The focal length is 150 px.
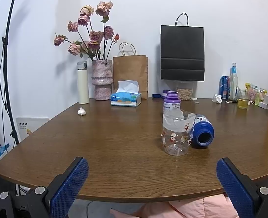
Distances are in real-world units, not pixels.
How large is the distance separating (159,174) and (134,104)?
1.619 feet

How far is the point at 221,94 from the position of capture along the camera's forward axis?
0.920 metres

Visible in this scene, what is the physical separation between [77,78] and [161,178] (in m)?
0.715

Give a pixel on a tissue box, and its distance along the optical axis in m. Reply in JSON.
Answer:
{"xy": [126, 98], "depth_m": 0.733}

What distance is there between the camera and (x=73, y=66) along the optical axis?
95.3 cm

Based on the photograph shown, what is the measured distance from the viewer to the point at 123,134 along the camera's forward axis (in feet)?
1.441

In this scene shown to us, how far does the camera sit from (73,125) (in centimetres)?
50.8

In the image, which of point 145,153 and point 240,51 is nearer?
point 145,153

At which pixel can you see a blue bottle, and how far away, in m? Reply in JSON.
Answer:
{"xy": [200, 131], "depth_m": 0.329}

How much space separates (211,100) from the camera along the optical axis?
2.933 ft

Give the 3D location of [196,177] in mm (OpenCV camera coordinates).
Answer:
(113, 126, 244)

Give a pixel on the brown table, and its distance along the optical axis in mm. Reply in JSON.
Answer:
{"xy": [108, 144], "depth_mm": 381}

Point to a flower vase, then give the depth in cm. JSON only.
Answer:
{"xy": [102, 79], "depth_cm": 85.0}

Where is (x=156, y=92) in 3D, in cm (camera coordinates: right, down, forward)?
(14.7, -10.4, 97.7)

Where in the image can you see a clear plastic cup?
(176, 133)

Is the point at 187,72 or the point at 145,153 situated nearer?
the point at 145,153

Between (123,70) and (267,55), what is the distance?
44.93 inches

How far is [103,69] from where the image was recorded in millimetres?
835

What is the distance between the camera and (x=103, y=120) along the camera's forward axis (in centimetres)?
56.1

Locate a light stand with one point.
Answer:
[6, 55]

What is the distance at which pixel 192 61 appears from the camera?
0.777 m

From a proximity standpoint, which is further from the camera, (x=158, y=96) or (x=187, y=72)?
(x=158, y=96)

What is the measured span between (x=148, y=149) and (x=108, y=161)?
0.102 m
